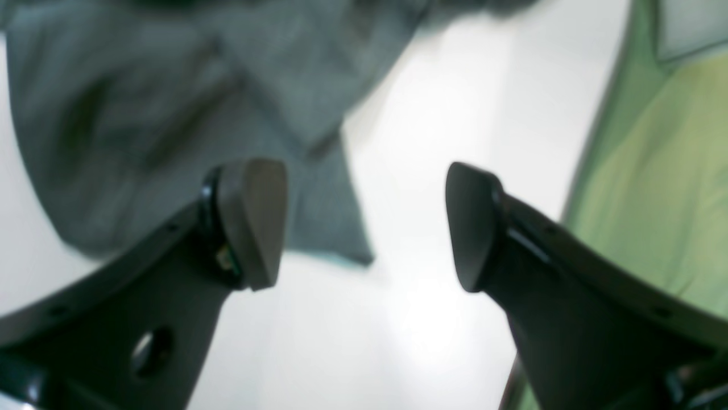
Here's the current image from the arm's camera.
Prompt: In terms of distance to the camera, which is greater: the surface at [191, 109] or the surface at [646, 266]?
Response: the surface at [646, 266]

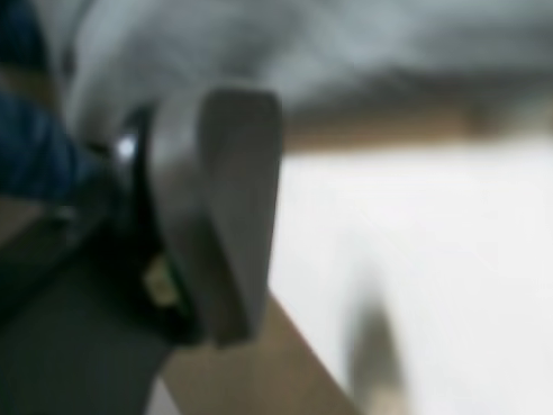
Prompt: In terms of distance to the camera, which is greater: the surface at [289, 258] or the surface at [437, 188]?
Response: the surface at [289, 258]

